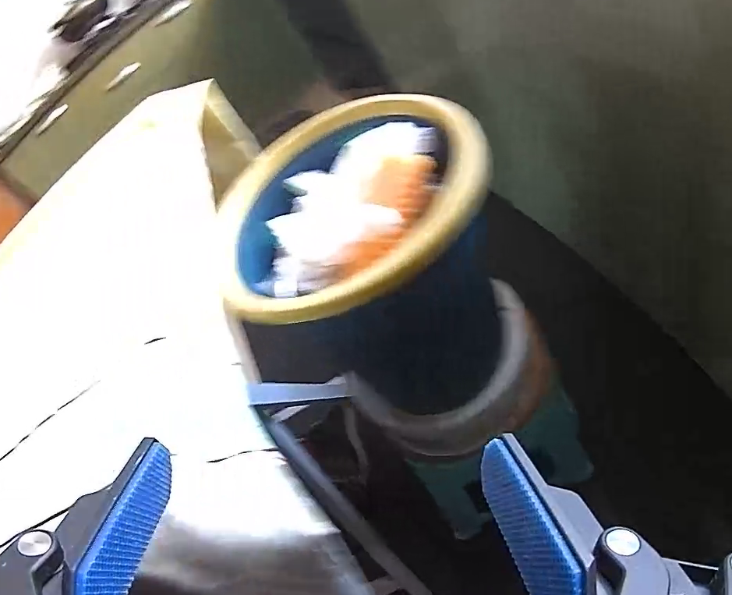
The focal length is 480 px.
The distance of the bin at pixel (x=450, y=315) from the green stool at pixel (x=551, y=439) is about 33.6 centimeters.
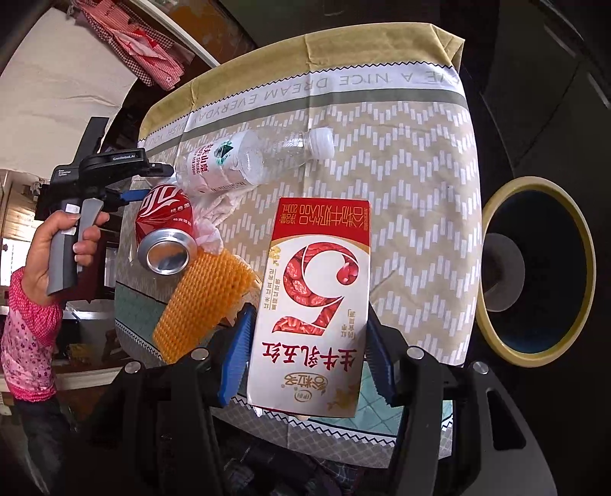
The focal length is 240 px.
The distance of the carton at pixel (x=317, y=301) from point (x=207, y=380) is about 6.0 centimeters.
